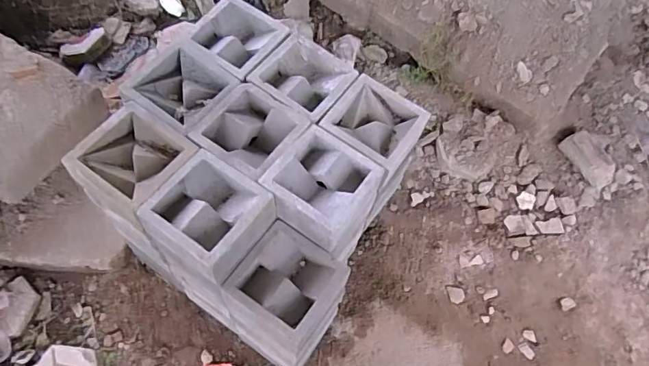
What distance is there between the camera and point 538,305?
1510 millimetres

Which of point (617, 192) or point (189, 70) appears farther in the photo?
point (617, 192)

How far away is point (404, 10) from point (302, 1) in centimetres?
43.3

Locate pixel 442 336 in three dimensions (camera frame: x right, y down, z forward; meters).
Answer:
(0.355, 0.462, 1.442)

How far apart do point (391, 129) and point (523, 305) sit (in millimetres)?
789

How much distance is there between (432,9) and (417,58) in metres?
0.17

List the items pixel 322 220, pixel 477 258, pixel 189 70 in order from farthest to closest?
pixel 477 258 > pixel 189 70 > pixel 322 220

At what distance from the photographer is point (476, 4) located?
5.246ft

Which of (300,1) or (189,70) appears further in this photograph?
(300,1)

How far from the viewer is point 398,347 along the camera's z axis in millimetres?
1411

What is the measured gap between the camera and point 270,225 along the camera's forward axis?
1.03m

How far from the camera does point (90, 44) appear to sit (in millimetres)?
1779

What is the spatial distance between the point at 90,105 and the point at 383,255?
1.02 m

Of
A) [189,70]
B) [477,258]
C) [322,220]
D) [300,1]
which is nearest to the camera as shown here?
[322,220]

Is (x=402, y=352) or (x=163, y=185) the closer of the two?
(x=163, y=185)

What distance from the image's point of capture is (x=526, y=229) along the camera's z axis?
1.59 meters

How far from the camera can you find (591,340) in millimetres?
1464

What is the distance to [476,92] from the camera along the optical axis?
1646 mm

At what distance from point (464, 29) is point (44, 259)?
147.9 centimetres

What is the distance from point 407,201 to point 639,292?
2.558ft

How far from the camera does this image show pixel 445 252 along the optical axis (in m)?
1.57

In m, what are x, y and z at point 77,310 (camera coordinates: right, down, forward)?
(-0.721, 0.371, 1.402)

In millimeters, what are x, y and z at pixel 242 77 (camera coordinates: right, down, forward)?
(-192, -245, 1118)
